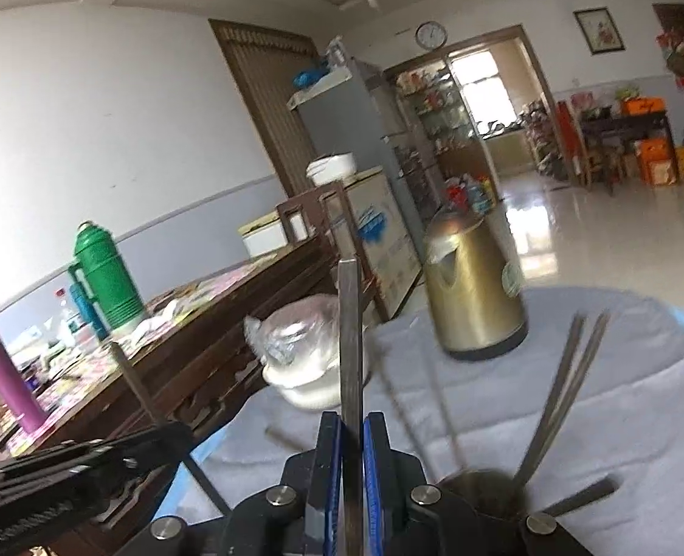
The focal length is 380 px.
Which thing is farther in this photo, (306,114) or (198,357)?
(306,114)

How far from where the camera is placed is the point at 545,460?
318 mm

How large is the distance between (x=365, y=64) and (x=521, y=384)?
3.145 meters

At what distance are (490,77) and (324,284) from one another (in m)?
4.230

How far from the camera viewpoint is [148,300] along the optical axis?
5.268 ft

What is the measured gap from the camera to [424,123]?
4.310 m

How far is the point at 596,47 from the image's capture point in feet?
9.513

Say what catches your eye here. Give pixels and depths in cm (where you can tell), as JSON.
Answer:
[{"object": "dark holder", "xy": [482, 488], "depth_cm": 23.4}, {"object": "purple flask", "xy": [5, 375]}]

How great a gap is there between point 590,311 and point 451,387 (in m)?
0.277

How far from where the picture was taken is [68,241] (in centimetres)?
131.3

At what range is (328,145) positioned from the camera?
301.0 centimetres

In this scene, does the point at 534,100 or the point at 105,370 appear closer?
the point at 105,370

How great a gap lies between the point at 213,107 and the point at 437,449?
8.157ft

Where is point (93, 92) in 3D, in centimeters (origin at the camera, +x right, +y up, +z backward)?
(-130.4, 103.1, -148.5)

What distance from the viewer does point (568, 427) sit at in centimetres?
34.2

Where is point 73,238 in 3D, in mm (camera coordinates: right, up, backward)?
(-1179, 212, -1341)

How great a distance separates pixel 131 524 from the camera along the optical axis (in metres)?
0.461

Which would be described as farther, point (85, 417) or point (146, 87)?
point (146, 87)
